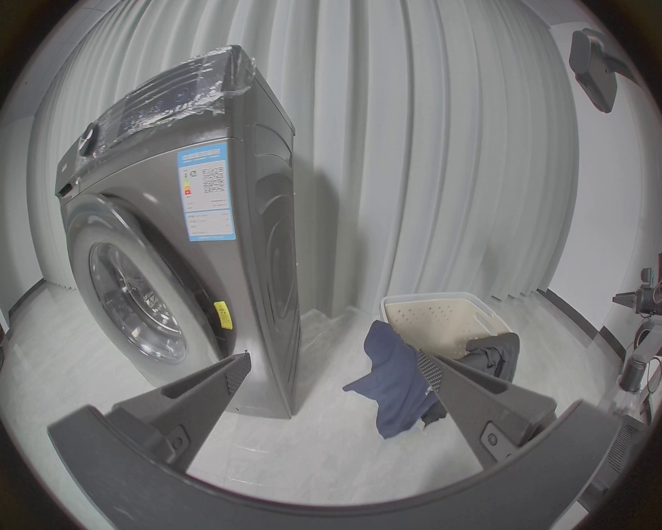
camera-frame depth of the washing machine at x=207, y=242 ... 19.6 cm
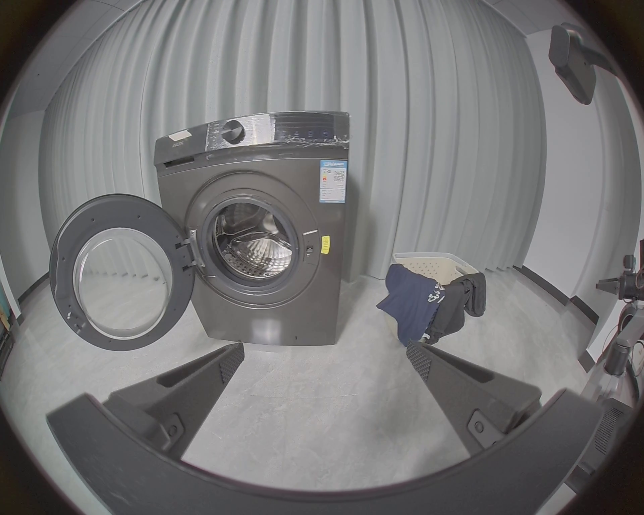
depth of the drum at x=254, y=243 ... 81.4 cm
